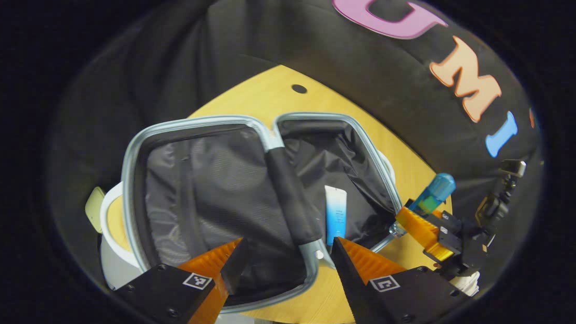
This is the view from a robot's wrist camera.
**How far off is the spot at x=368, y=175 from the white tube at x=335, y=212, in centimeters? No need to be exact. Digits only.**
13

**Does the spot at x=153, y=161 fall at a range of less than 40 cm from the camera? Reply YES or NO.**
YES.

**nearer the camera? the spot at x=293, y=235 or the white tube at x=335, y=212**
spot at x=293, y=235

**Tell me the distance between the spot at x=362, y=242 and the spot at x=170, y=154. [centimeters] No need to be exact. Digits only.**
39

